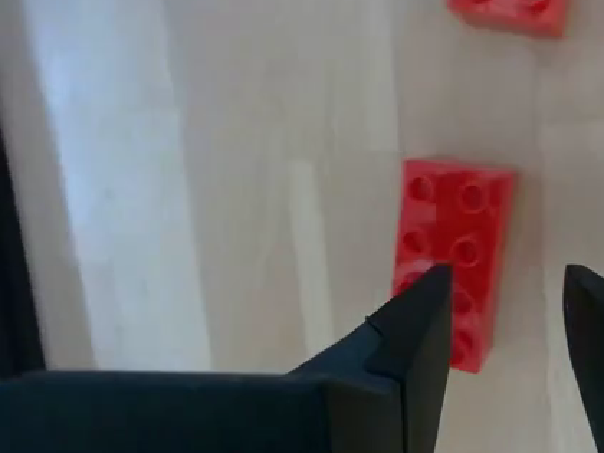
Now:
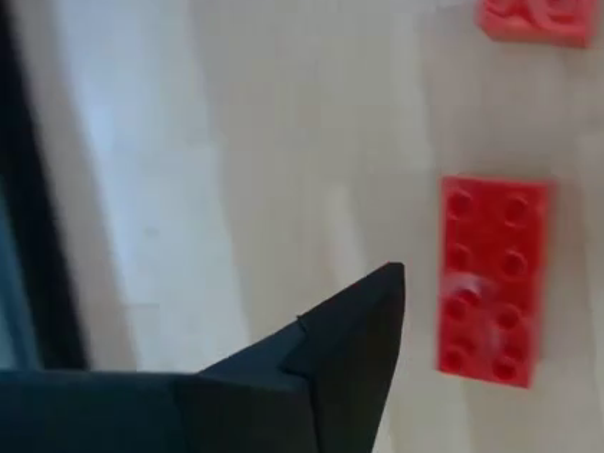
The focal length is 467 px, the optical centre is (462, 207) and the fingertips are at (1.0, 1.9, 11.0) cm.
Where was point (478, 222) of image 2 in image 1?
[437, 207]
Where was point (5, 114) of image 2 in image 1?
out of view
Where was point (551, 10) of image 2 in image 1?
out of view
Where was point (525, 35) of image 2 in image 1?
[497, 21]
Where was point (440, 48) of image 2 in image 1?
[413, 28]
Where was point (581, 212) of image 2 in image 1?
[541, 203]
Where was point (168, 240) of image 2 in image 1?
[124, 205]
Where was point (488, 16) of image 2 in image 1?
[460, 0]
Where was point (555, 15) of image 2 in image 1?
[529, 3]
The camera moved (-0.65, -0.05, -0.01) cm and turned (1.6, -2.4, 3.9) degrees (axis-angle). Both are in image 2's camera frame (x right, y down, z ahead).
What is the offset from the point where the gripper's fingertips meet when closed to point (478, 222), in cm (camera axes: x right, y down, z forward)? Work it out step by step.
Same point in image 1: (437, 207)
Lens distortion: small
With the camera's turn undone = (437, 207) rotated by (-1.6, 2.4, -3.9) degrees = (457, 221)
Disparity in x = 457 - 478 = -21 px
Pixels from centre = 457 - 462 = -5 px
Depth = (focal length * move right - pixels from centre * move ahead) / disparity = (467 * (-0.65) - (-5) * (-0.01)) / (-21) = (-303.55 - 0.05) / (-21) = -303.6 / (-21) = 14.5 cm
Right of the camera = (x - centre x) * depth / focal length = (478 - 462) * 14.5 / 467 = 0.5 cm
Down from the camera = (y - centre y) * depth / focal length = (222 - 207) * 14.5 / 467 = 0.5 cm
From the fingertips = (right, down, depth) - fingertips = (0.5, 0.5, 14.5) - (1.0, 1.9, 11.0) = (-0.5, -1.4, 3.5) cm
Between the fingers? no
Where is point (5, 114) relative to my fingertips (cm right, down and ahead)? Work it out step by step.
Same point in image 1: out of view, so can't triangulate
Estimated depth ~ 20.6 cm
Right of the camera ~ -20.4 cm
Down from the camera ~ -4.2 cm
From the fingertips = (right, down, depth) - fingertips = (-20.4, -4.2, 20.6) - (1.0, 1.9, 11.0) = (-21.4, -6.1, 9.6) cm
Between the fingers? no
